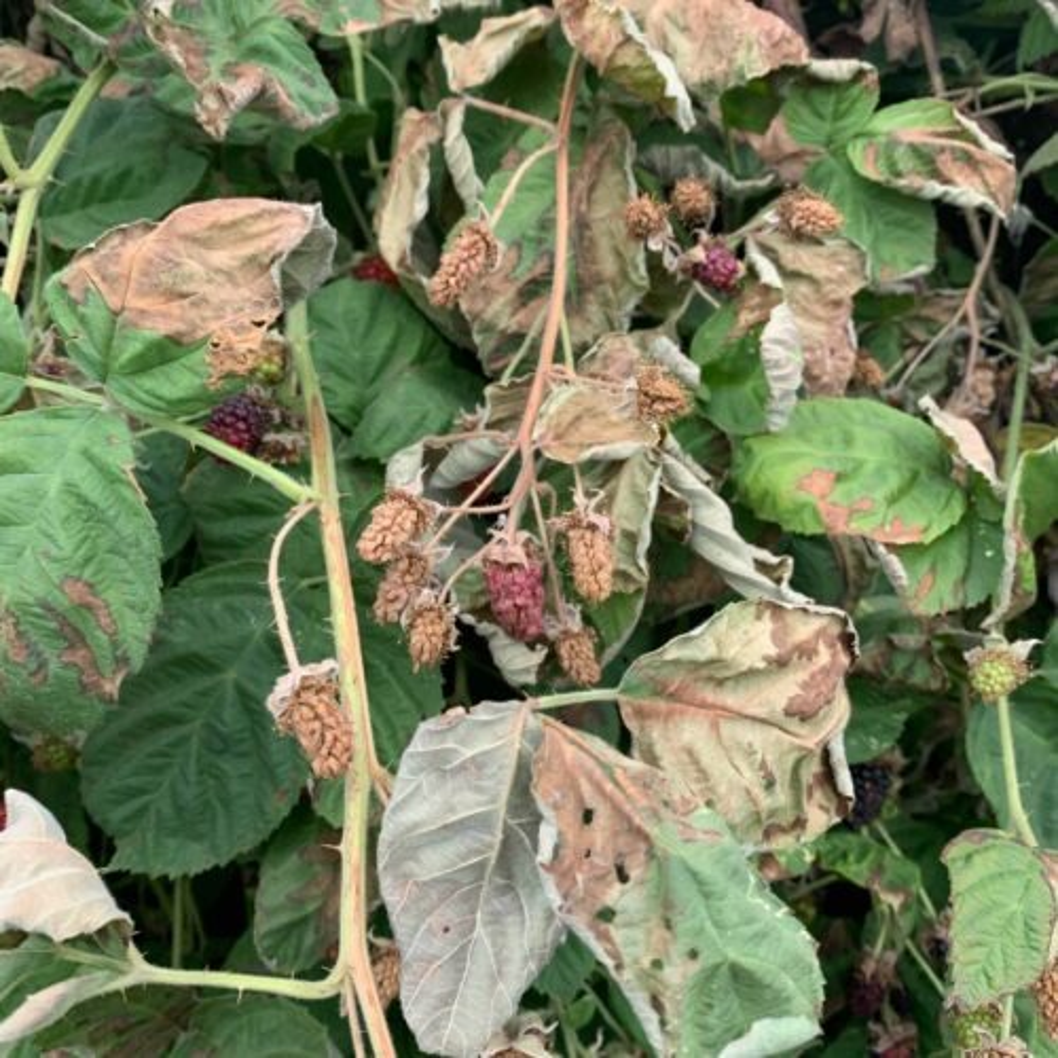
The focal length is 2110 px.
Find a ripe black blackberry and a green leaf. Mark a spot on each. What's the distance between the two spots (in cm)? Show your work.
Ripe black blackberry: pixel (240, 422), depth ≈ 49.0 cm
Green leaf: pixel (197, 735), depth ≈ 49.1 cm
Gap in the image plane ≈ 7.3 cm
Depth gap = 49.1 − 49.0 = 0.1 cm
Total distance = √(gap in the image plane² + depth gap²) = √(7.3² + 0.1²) = 7.3 cm
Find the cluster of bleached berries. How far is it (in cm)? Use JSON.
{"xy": [500, 585], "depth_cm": 44.4}
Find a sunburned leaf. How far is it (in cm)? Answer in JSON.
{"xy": [187, 297], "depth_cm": 43.6}
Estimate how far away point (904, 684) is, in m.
0.54
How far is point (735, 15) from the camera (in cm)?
51.5
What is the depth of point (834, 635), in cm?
45.5
